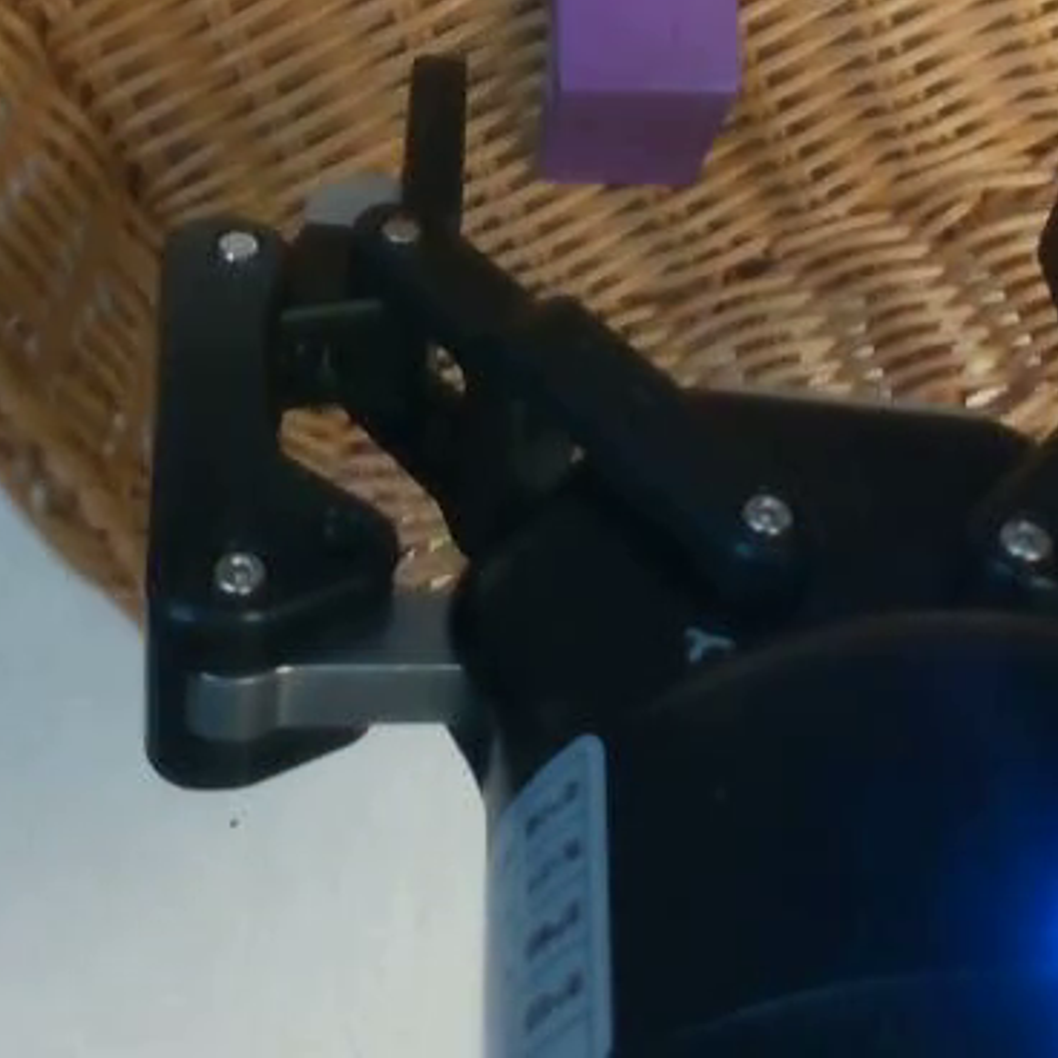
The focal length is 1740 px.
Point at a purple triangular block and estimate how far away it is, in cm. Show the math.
Position in the image: (642, 15)
Endpoints: (550, 17), (737, 22)
Size in the image = sqrt((737 - 550)^2 + (22 - 17)^2) = 187 px
True size: about 3.1 cm
Distance = focal length * true size / size in the image = 1740 * 3.1 / 187 = 28.8 cm
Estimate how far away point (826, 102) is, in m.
0.319
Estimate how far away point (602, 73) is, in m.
0.285
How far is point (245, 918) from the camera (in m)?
0.436
